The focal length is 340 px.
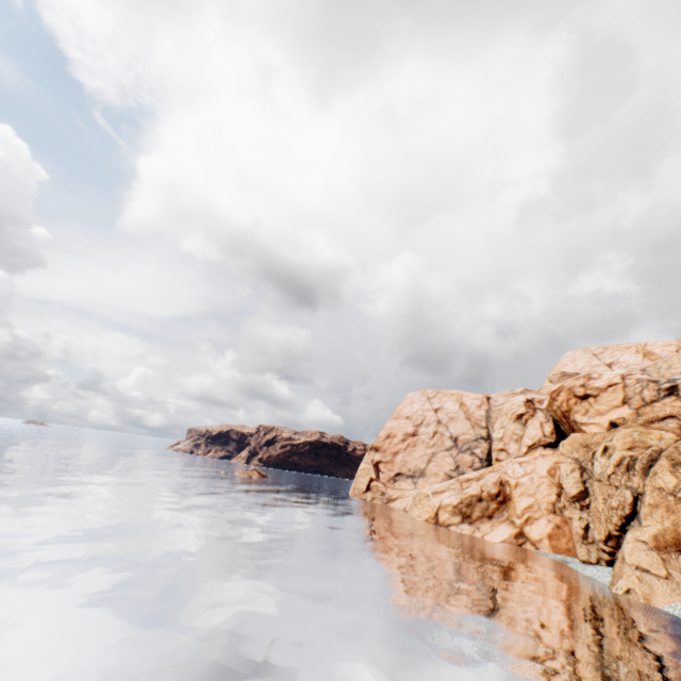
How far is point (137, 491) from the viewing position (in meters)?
44.1

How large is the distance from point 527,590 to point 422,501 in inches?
1180

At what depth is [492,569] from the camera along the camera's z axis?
30047 mm

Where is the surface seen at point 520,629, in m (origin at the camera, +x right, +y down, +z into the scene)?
(9.96, 15.96, 18.81)

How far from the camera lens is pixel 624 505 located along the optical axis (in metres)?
32.6

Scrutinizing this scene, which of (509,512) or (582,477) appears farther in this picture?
(509,512)

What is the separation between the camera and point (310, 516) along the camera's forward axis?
43.0 metres

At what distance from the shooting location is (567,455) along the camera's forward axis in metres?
40.6

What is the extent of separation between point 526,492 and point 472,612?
110ft

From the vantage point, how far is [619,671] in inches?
621

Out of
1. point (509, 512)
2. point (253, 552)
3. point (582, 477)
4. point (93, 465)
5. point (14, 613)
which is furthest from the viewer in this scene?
point (93, 465)

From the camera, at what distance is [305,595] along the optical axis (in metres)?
19.4

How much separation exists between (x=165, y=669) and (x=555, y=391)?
62253 millimetres

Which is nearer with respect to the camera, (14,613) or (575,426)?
(14,613)

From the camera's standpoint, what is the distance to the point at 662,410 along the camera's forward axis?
1841 inches

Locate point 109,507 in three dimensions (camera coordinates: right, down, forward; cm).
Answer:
(-2277, 1638, 3350)

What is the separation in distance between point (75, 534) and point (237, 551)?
1142 cm

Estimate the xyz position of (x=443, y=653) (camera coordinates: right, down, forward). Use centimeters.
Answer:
(457, 1395, 1516)

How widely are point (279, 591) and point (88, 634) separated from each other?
369 inches

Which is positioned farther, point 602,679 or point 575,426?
point 575,426

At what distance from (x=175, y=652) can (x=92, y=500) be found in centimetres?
3016

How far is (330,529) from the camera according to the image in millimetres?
37188

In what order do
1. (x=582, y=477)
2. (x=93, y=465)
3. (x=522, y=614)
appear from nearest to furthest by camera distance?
(x=522, y=614) → (x=582, y=477) → (x=93, y=465)
